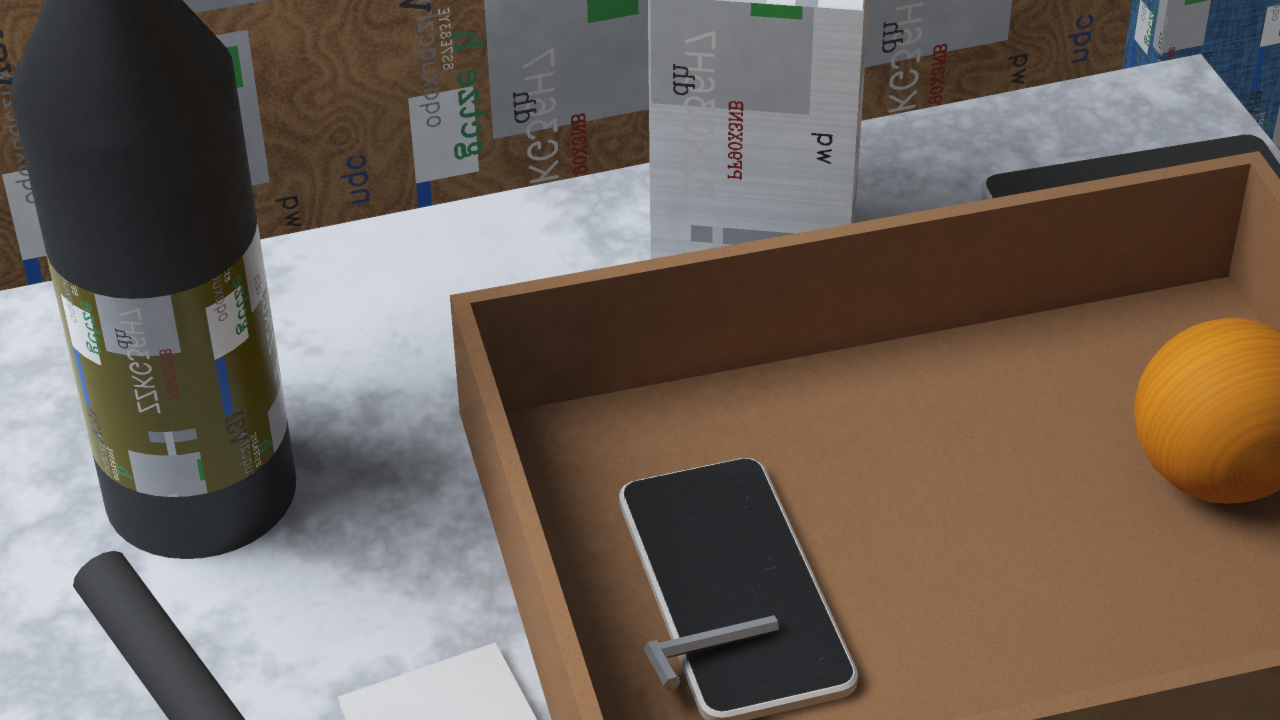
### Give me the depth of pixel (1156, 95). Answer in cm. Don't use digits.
one hundred thirty-four centimetres

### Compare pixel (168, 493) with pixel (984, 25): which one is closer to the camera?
pixel (168, 493)

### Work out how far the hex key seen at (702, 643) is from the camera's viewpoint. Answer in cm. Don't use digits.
one hundred two centimetres

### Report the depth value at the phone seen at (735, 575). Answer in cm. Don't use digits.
one hundred six centimetres

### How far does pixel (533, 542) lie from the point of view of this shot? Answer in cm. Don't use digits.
ninety-nine centimetres

